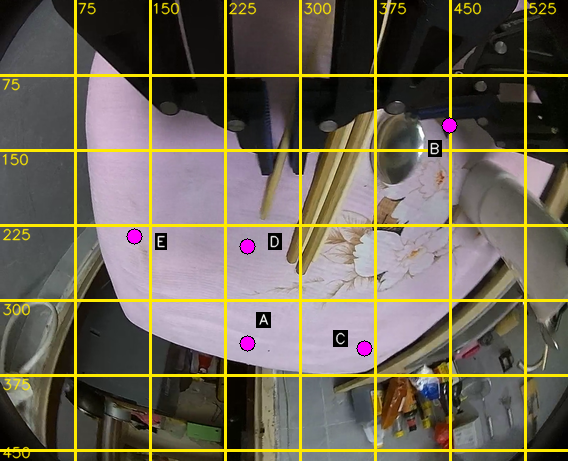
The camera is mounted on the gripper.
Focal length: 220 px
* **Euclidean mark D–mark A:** 7 inches
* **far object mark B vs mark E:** mark E
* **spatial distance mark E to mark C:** 13 inches
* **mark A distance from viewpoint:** 10 inches
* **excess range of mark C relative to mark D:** 5 inches
